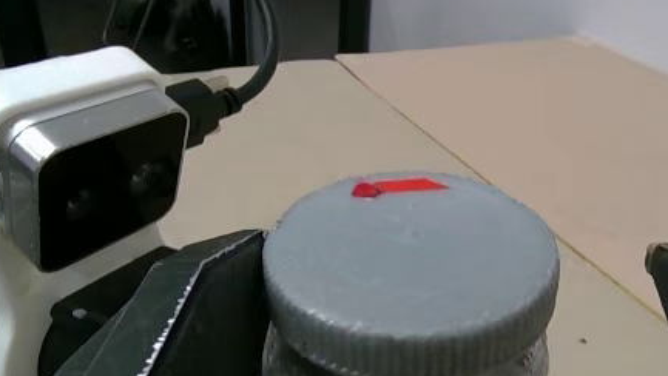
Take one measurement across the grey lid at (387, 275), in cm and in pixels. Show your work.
True size ≈ 4.3 cm
Edge pixels: (264, 275), (557, 275)
Size in pixels = 557 − 264 = 293 px
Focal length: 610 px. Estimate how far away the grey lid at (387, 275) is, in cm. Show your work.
Depth = focal length × true size ÷ size in pixels = 610 × 4.3 ÷ 293 = 9.0 cm
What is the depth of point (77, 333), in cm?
15.9
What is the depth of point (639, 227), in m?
0.44
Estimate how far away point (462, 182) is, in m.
0.10
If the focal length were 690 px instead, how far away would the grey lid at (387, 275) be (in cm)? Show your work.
Depth = focal length × true size ÷ size in pixels = 690 × 4.3 ÷ 293 = 10.1 cm
